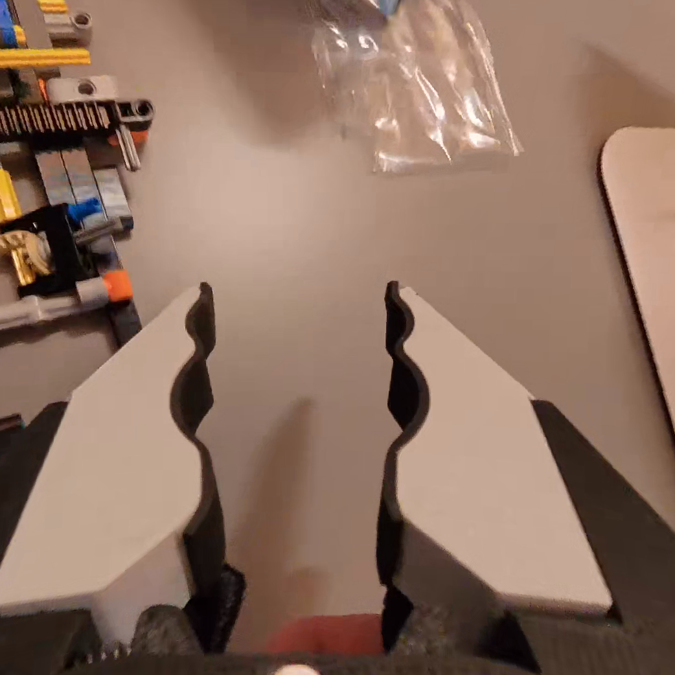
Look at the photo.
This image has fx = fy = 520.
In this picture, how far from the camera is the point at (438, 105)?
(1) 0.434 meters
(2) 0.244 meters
(2)
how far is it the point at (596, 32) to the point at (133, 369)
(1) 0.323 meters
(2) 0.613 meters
(1)
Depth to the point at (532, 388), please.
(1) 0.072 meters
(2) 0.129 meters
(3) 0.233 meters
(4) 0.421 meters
(3)
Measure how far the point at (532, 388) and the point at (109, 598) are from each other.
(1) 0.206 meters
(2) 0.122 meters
(1)
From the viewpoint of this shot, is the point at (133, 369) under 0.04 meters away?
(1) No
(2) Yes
(1)
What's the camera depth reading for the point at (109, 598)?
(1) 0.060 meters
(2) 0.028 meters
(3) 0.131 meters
(1)
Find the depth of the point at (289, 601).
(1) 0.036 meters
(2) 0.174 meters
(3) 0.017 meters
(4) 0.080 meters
(2)
